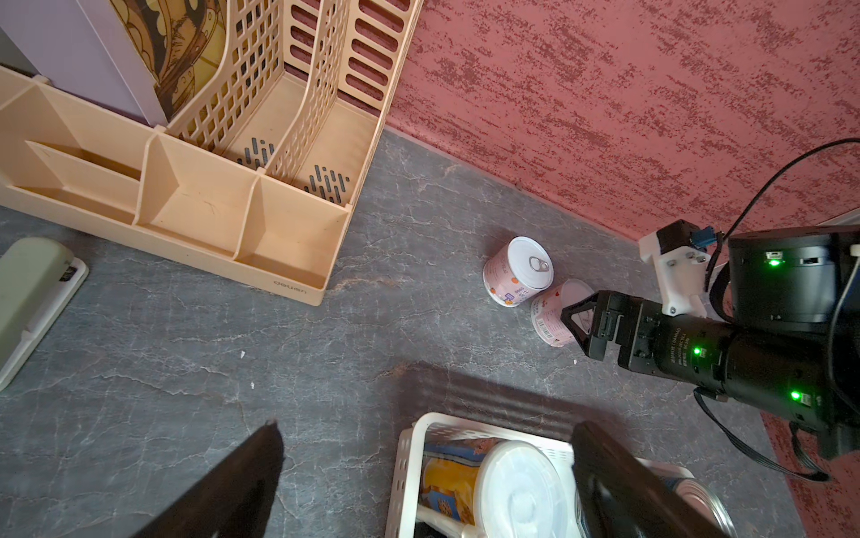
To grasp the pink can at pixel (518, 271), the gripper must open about 0.10 m.
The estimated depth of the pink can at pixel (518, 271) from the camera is 0.39 m.
